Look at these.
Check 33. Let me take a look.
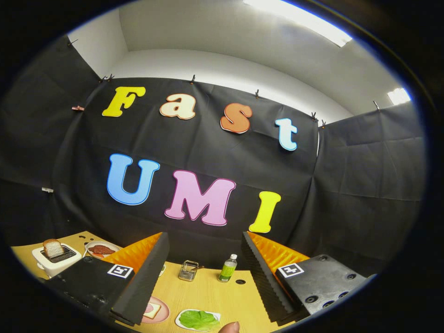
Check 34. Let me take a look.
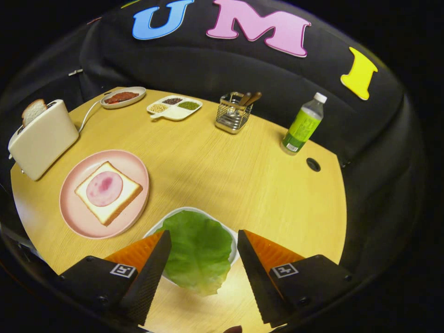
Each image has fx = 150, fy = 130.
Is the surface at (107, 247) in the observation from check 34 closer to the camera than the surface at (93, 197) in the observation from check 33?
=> Yes
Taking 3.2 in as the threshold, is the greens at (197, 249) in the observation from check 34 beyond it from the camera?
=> Yes
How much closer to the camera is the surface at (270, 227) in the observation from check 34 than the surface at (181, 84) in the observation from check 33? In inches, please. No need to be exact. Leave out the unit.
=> 26
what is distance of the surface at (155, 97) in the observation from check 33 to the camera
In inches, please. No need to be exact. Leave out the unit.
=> 34
